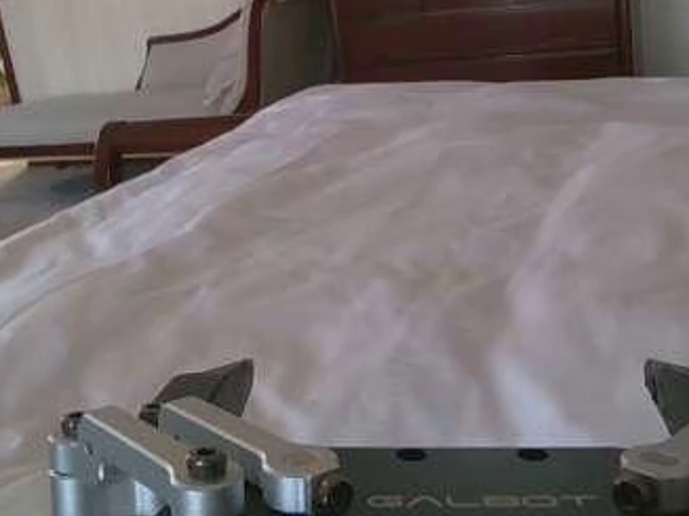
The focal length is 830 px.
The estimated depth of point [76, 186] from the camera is 4.05 m.
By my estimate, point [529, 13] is 2.89 m from the camera.
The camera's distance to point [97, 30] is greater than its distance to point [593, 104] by 3.01 m.
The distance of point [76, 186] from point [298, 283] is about 3.58 m.
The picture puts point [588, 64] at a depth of 2.88 m.
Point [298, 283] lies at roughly 0.71 m from the camera.
